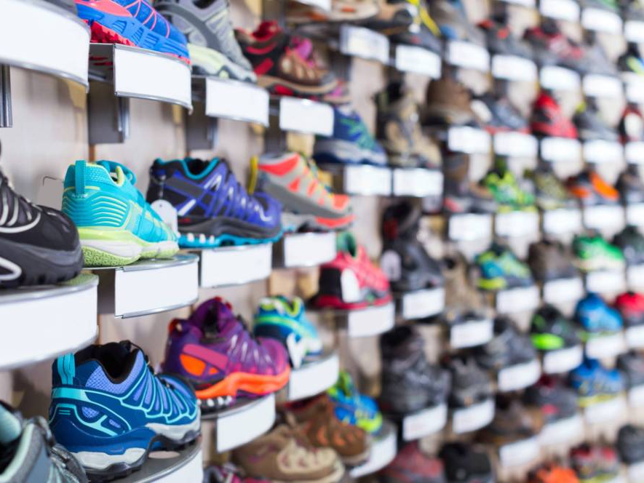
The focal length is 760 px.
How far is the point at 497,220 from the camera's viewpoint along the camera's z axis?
356cm

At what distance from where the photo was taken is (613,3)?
172 inches

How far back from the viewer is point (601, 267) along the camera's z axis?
13.5 feet

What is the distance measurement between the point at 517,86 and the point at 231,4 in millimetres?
2093

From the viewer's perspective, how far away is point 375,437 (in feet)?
9.15

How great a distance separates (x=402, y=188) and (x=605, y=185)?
1.83m

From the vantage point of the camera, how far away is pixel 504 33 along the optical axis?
357cm

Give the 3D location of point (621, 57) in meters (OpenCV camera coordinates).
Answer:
(1.78, -1.09, 4.52)

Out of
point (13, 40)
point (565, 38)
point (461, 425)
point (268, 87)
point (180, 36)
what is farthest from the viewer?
point (565, 38)

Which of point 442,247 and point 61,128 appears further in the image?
point 442,247

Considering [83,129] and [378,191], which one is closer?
[83,129]

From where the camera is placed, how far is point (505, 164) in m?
3.69

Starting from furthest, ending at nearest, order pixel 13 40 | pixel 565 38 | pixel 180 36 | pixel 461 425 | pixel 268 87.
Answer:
pixel 565 38
pixel 461 425
pixel 268 87
pixel 180 36
pixel 13 40

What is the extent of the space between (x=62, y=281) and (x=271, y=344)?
3.29 feet

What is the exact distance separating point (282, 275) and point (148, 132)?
2.69 ft

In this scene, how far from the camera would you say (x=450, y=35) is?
10.7ft

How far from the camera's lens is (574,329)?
395cm

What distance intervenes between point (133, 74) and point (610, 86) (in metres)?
3.44

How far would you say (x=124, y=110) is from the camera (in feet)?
5.91

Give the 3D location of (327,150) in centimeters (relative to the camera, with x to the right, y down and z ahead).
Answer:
(2, -31, 259)

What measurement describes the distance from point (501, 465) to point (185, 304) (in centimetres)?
280

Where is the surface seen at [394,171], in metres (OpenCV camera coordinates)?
(0.27, -0.26, 2.86)
